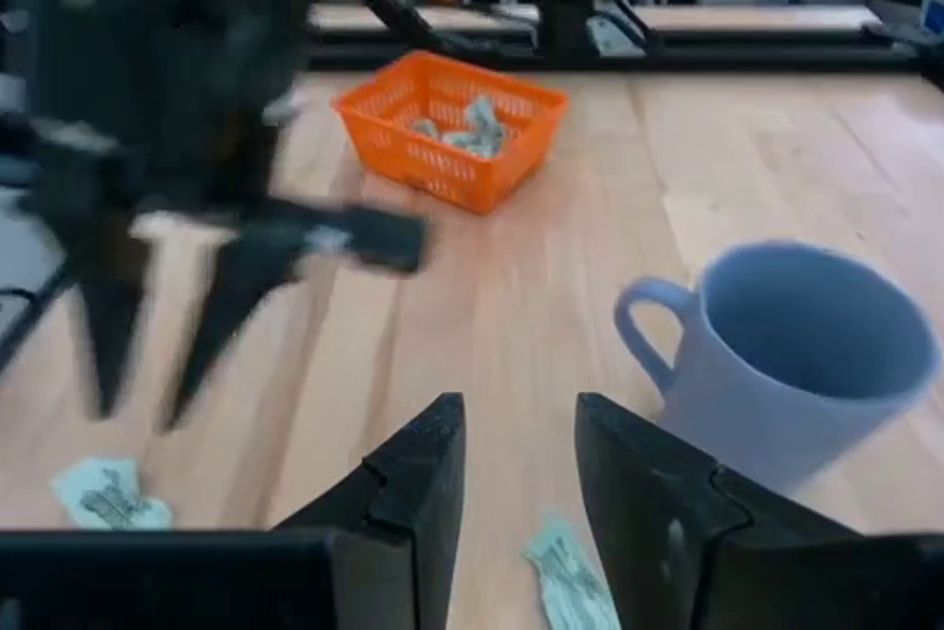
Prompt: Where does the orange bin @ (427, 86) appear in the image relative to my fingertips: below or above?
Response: above

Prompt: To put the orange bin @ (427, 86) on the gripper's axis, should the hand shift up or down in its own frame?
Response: up

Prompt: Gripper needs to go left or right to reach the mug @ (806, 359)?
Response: right

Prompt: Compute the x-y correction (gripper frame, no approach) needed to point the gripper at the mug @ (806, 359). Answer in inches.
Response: 5.9 inches right and 2.1 inches down

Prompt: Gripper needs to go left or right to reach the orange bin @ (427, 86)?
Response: left

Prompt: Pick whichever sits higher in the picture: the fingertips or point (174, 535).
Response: the fingertips

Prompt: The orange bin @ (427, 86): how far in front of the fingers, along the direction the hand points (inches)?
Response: approximately 17.1 inches

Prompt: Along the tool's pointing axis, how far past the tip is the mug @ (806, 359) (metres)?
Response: approximately 0.143 metres

